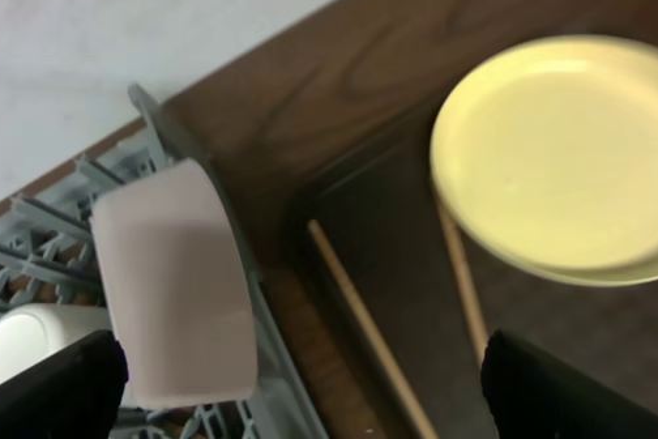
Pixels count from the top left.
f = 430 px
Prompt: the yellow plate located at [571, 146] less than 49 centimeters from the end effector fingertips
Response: yep

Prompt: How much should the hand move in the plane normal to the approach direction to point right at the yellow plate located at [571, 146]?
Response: right by 19.5 centimeters and down by 2.3 centimeters

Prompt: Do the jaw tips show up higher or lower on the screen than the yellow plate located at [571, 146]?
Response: lower

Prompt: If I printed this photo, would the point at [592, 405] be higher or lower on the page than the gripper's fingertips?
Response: lower

